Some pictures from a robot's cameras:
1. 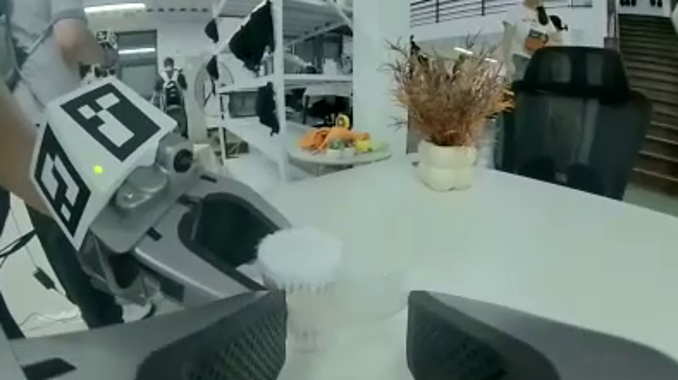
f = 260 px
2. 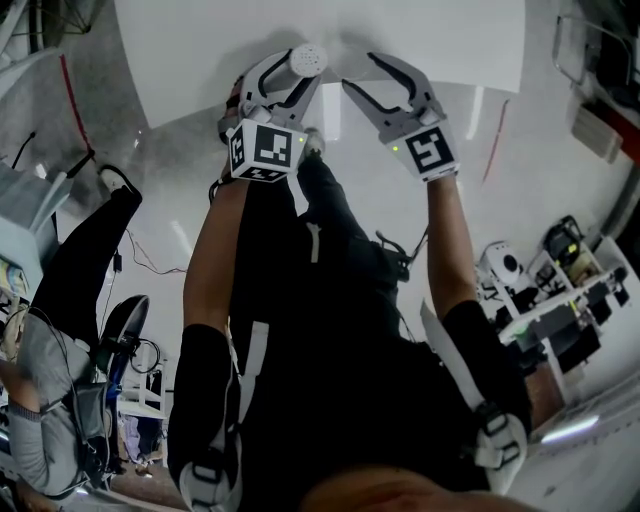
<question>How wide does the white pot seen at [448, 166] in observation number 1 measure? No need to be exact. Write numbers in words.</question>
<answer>ten centimetres</answer>
